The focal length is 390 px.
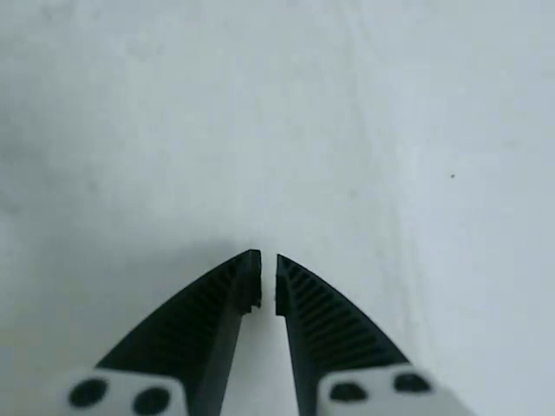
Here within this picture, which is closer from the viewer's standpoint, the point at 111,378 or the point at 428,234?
the point at 111,378

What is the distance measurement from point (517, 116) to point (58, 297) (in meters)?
0.180

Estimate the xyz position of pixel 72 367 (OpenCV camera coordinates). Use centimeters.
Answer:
(-7.5, 5.6, 13.8)

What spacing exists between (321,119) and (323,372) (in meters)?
0.094

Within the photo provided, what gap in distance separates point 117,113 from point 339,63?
85 mm

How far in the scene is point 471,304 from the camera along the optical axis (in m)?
0.139

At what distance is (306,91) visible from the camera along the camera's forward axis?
14.9 centimetres

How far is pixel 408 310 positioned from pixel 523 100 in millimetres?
89

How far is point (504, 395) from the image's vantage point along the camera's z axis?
139 millimetres

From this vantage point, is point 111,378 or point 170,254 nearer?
point 111,378

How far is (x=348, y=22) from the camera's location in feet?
0.479

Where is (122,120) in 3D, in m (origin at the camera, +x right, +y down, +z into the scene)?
(-0.061, -0.033, 0.146)

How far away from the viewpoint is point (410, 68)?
145mm

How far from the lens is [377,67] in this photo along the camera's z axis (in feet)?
0.479

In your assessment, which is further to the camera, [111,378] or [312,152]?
[312,152]

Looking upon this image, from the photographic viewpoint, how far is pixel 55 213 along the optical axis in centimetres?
14.2

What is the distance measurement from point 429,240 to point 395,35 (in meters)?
0.077

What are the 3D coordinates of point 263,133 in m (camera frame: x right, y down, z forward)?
(-0.009, -0.028, 0.148)

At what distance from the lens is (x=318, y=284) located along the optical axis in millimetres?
117

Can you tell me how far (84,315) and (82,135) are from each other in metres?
0.065

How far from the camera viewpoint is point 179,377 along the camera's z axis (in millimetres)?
81
